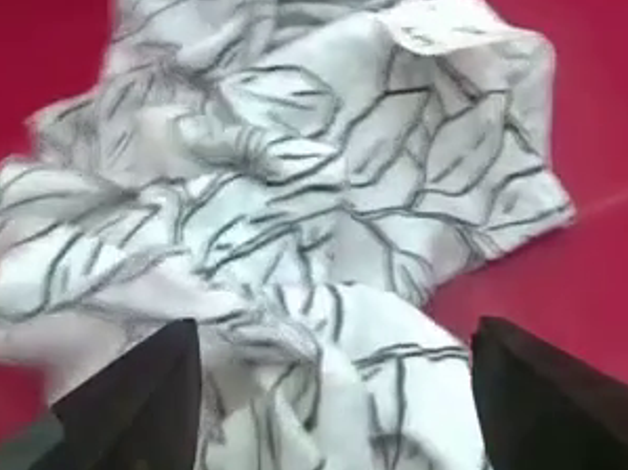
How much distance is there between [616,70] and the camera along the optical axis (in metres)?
0.246

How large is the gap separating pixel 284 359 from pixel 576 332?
110 mm

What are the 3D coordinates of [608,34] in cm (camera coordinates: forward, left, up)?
(25.0, -10.5, 7.2)

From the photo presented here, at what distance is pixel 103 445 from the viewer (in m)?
0.063

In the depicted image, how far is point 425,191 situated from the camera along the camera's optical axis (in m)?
0.211

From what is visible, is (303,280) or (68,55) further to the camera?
(68,55)

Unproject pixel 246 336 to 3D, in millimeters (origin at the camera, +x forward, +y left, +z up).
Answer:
(148, 15, -22)

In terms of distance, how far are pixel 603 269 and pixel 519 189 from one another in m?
0.040

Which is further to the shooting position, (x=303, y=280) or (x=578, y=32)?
(x=578, y=32)

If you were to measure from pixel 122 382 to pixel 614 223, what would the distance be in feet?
0.634

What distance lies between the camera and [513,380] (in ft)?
0.300

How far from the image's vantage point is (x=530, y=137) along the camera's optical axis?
0.214m

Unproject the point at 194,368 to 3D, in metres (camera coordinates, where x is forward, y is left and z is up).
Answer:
(0.096, 0.017, -0.019)

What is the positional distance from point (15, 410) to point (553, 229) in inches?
7.10

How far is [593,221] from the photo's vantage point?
0.228 m

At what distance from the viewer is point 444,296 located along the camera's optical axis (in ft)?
0.720

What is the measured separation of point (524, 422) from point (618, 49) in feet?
0.657

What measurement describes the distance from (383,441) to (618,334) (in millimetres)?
101

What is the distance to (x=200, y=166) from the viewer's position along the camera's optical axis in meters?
0.182

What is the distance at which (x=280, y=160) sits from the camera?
0.180 m
